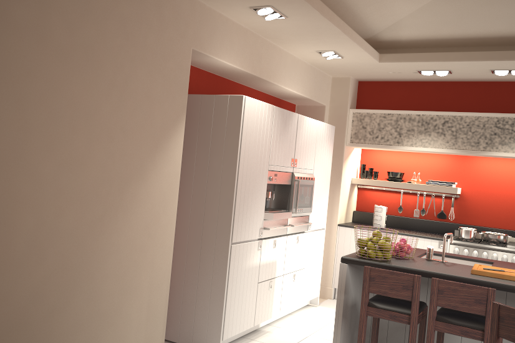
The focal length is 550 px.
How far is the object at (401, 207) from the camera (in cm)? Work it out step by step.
Opposite edges: (417, 191), (417, 218)
Actual size ≈ 36.5 cm
Size in pixels = 218 − 191 = 27 px
Depth = focal length × actual size ÷ size in pixels = 550 × 36.5 ÷ 27 = 743.5 cm
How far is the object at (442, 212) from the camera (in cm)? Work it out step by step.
Opposite edges: (442, 195), (445, 219)
Actual size ≈ 32.5 cm
Size in pixels = √((445 − 442)² + (219 − 195)²) = 24 px
Depth = focal length × actual size ÷ size in pixels = 550 × 32.5 ÷ 24 = 744.8 cm
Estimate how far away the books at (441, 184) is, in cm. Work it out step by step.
Opposite edges: (425, 182), (457, 185)
Actual size ≈ 41.7 cm
Size in pixels = √((457 − 425)² + (185 − 182)²) = 32 px
Depth = focal length × actual size ÷ size in pixels = 550 × 41.7 ÷ 32 = 716.7 cm
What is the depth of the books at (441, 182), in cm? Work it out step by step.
Opposite edges: (426, 182), (456, 184)
Actual size ≈ 41.3 cm
Size in pixels = √((456 − 426)² + (184 − 182)²) = 30 px
Depth = focal length × actual size ÷ size in pixels = 550 × 41.3 ÷ 30 = 757.2 cm
